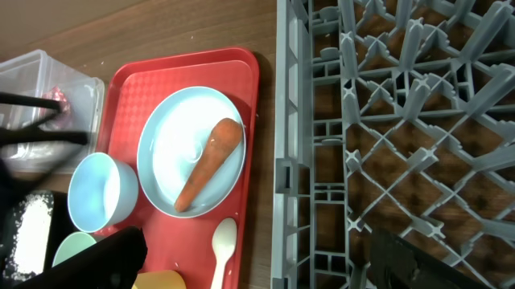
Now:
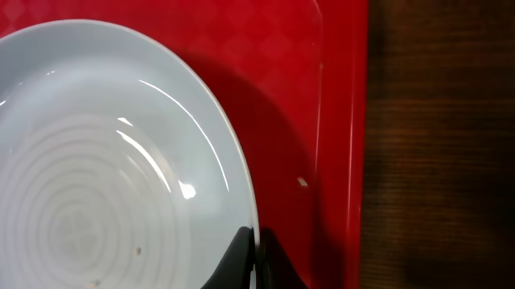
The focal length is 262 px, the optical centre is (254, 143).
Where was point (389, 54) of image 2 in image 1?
[274, 85]
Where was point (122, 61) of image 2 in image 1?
[194, 92]
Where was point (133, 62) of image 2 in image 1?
[197, 92]
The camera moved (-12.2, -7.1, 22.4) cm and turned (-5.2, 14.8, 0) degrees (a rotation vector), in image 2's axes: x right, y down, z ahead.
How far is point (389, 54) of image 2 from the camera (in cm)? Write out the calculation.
In image 1: (274, 85)
Lens distortion: small
Without the rotation = (274, 85) rotated by (5.2, -14.8, 0) degrees = (205, 58)
Parallax in x = 205 - 389 = -184 px
Pixels from centre = 205 - 254 = -49 px
Depth = (focal length * move right - pixels from centre * move ahead) / parallax = (262 * (-12.2) - (-49) * 22.4) / (-184) = (-3196.4 - (-1097.6)) / (-184) = -2098.8 / (-184) = 11.4 cm
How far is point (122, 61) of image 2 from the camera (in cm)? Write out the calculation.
In image 1: (194, 92)
Lens distortion: small
Without the rotation = (194, 92) rotated by (5.2, -14.8, 0) degrees = (114, 60)
Parallax in x = 114 - 122 = -8 px, too small to triangulate
Estimated depth ≈ 11.9 cm
